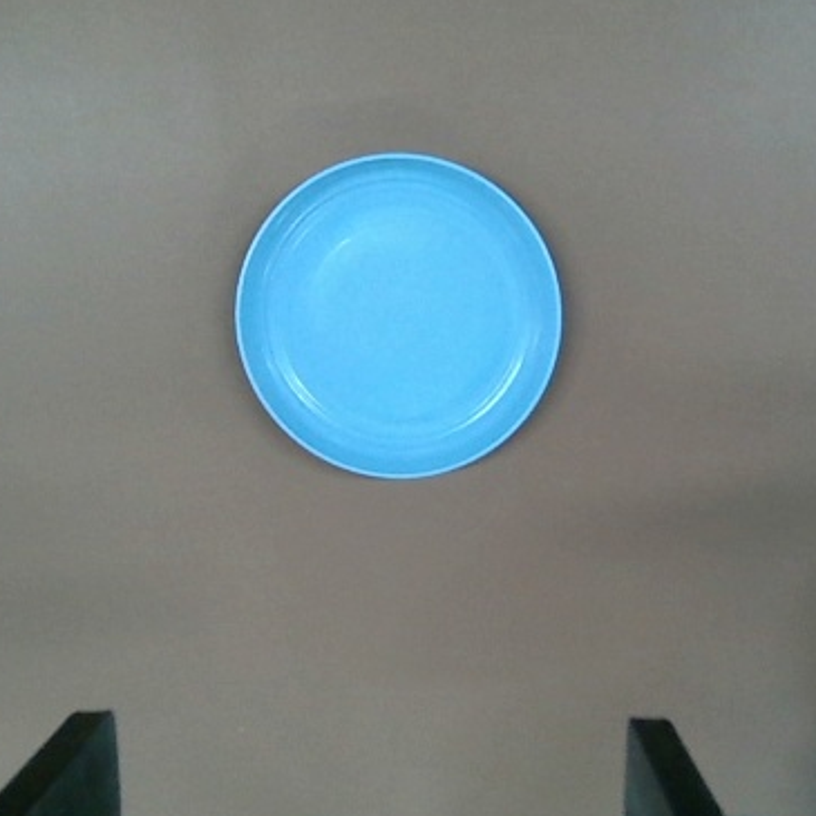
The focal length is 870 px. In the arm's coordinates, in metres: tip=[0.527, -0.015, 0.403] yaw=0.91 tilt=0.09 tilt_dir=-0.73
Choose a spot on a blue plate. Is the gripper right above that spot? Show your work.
Blue plate: pixel (401, 316)
Spot straight below the gripper: (417, 387)
Gap right in the picture ≈ -0.009 m
Gap up in the picture ≈ 0.046 m
Picture right, in the arm's axes = (cos(yaw), sin(yaw)) = (cos(0.91), sin(0.91)) = (0.614, 0.790)
Picture up, in the arm's axes = (-sin(yaw), cos(yaw)) = (-0.790, 0.614)
Move = gap right * picture right + gap up * picture up = -0.009 * (0.614, 0.790) + 0.046 * (-0.790, 0.614) = (-0.042, 0.021) m
New position = tip + move = (0.527, -0.015) + (-0.042, 0.021) = (0.485, 0.006) m
Length of the move = sqrt((-0.042)^2 + 0.021^2) = 0.047 m
Lined up (within 0.02 m)? 0.047 >= 0.02, so no
